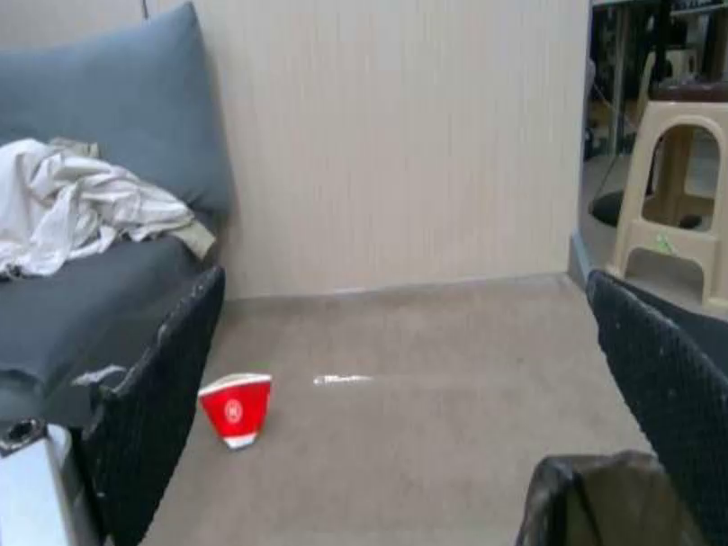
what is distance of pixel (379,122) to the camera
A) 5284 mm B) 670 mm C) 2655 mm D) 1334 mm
D) 1334 mm
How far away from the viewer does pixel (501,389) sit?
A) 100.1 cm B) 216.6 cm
A) 100.1 cm
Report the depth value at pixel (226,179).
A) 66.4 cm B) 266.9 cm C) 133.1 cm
C) 133.1 cm
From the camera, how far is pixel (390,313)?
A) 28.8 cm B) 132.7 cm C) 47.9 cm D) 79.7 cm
B) 132.7 cm
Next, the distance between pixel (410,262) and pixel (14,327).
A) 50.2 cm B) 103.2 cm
B) 103.2 cm
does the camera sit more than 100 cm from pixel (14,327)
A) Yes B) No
B) No
